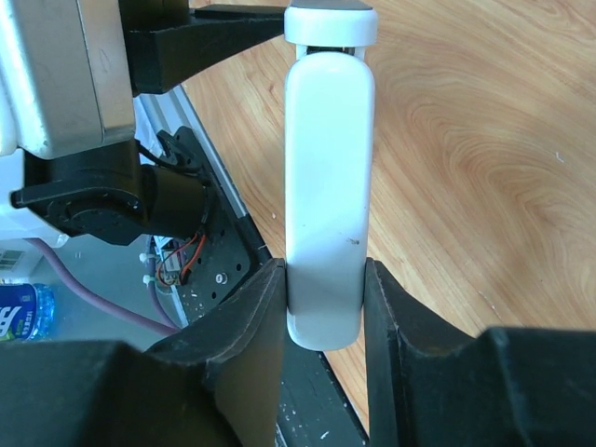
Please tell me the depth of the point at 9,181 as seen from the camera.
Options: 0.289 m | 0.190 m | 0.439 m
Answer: 0.289 m
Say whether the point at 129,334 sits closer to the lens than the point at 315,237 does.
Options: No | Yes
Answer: No
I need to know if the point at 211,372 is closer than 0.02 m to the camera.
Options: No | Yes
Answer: No
